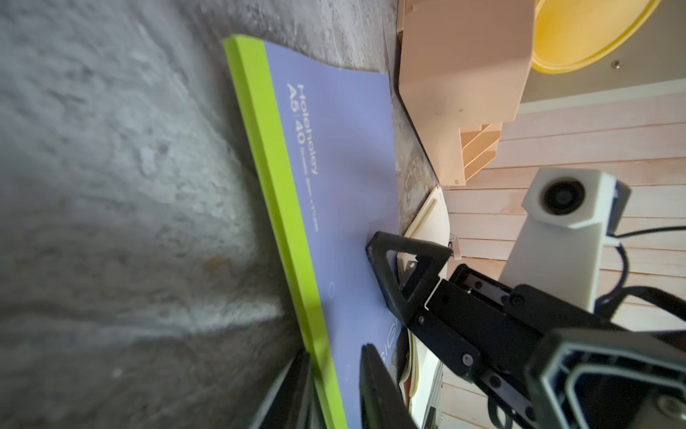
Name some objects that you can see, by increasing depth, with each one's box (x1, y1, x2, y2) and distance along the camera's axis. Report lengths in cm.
1. purple notebook: [225, 36, 401, 428]; 10.6 cm
2. beige box: [398, 0, 535, 186]; 17.6 cm
3. yellow plastic container: [532, 0, 661, 74]; 21.3 cm

